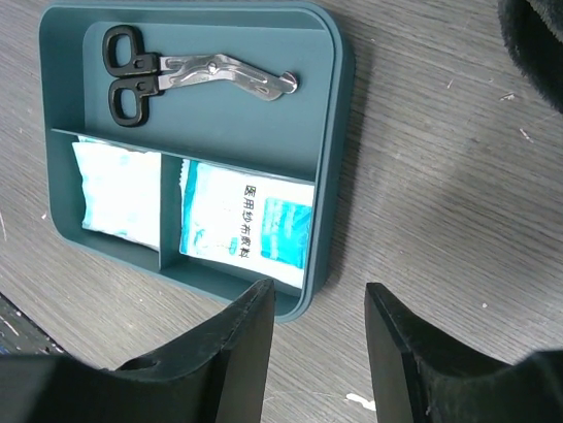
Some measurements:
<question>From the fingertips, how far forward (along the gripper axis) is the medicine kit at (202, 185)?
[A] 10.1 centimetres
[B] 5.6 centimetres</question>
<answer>[A]</answer>
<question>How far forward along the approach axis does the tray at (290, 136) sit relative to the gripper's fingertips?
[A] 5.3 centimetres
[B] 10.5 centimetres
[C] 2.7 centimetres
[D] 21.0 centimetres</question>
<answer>[B]</answer>
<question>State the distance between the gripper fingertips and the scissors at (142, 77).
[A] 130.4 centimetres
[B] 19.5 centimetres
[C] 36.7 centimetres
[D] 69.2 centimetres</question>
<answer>[B]</answer>
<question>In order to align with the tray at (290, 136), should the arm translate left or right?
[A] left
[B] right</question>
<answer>[A]</answer>
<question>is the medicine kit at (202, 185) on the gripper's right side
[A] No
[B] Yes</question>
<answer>[A]</answer>
